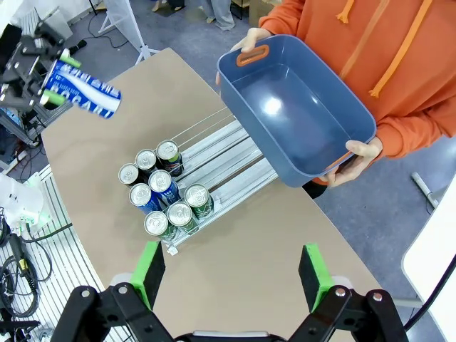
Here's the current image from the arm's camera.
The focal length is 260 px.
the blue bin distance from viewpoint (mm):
530
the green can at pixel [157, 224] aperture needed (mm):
48
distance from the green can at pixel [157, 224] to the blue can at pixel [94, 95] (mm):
285
